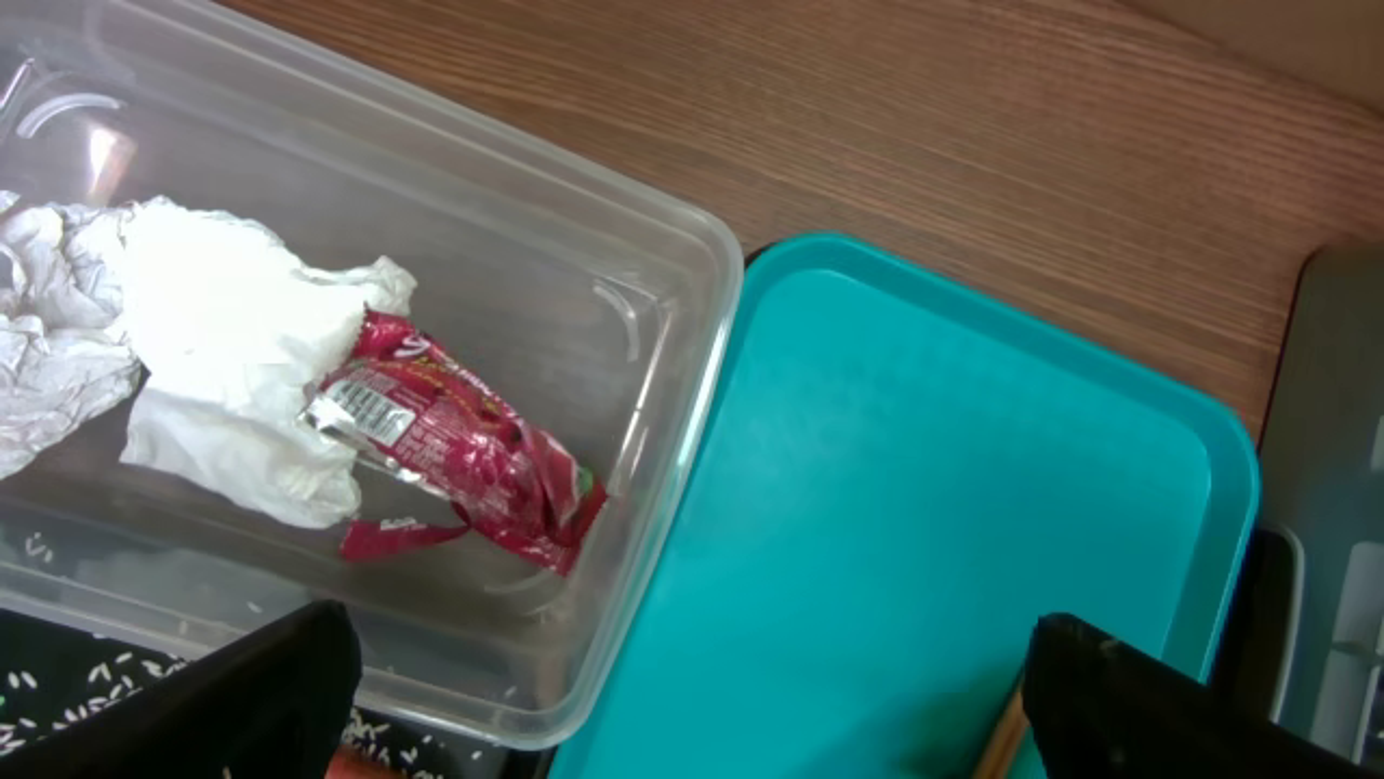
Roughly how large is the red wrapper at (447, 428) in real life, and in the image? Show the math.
Actual span: about 12.1 cm
Opposite edges: (346, 361), (589, 523)
Span in pixels = sqrt((589 - 346)^2 + (523 - 361)^2) = 292 px
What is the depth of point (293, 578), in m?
0.298
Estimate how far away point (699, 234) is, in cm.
23.5
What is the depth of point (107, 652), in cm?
28.9
